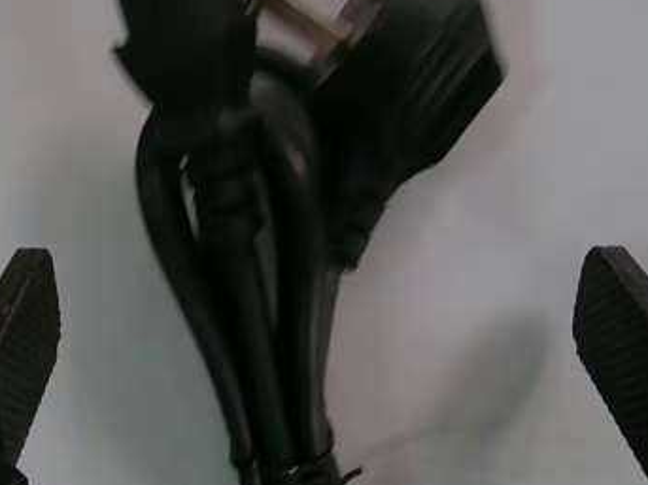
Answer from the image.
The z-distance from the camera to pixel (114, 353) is 22 centimeters.
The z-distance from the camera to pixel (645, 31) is 16 centimeters.
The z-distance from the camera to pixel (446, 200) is 18 centimeters.
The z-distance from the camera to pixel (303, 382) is 16 centimeters.
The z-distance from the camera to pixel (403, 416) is 20 centimeters.
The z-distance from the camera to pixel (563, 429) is 19 centimeters.
